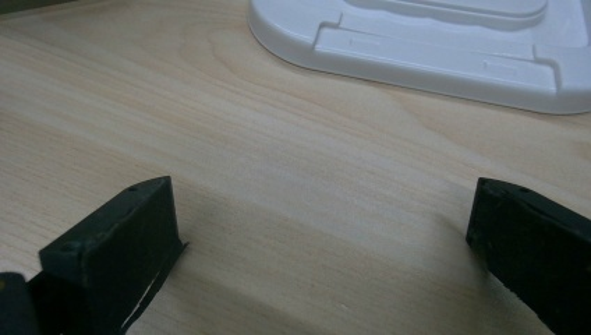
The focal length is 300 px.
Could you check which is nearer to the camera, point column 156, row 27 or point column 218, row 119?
point column 218, row 119
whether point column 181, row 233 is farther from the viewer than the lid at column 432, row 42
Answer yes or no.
no
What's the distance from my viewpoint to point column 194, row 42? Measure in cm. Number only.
13.9
